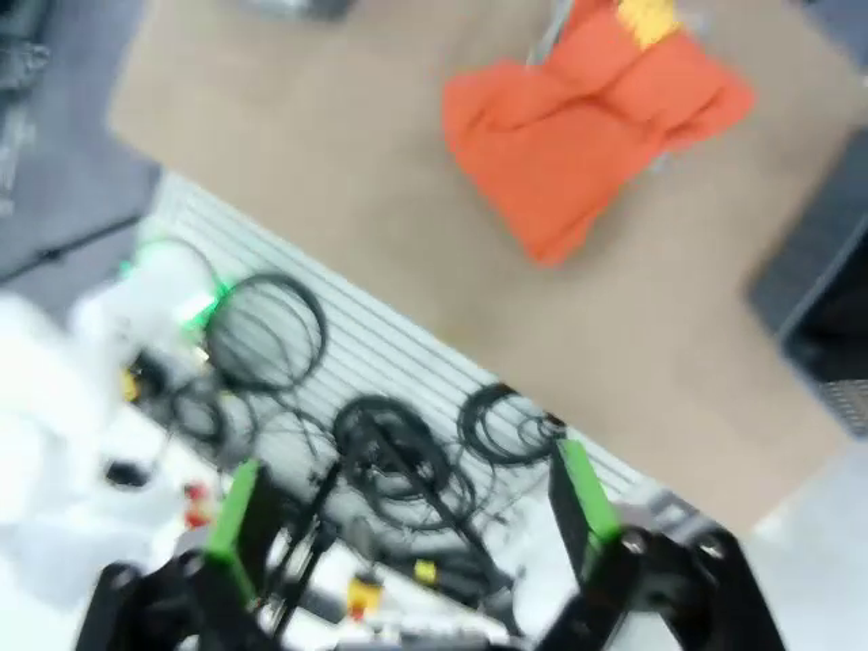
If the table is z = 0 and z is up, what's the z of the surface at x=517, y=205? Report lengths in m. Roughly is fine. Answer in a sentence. Its height is 0.05m.
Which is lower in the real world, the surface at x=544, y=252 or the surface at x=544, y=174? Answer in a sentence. It's the surface at x=544, y=252.
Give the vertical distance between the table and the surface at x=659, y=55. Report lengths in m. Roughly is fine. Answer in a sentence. Its height is 0.09m.
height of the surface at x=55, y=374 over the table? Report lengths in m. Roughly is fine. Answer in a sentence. Its height is 0.22m.
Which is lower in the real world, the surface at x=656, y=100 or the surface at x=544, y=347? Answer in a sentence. It's the surface at x=544, y=347.
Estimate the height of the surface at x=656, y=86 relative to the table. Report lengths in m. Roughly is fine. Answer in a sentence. Its height is 0.09m.
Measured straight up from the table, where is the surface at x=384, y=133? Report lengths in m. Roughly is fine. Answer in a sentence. It's 0.00m up.
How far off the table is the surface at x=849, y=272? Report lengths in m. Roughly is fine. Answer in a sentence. Its height is 0.12m.
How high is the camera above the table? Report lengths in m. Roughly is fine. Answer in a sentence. The camera is at 0.53m.
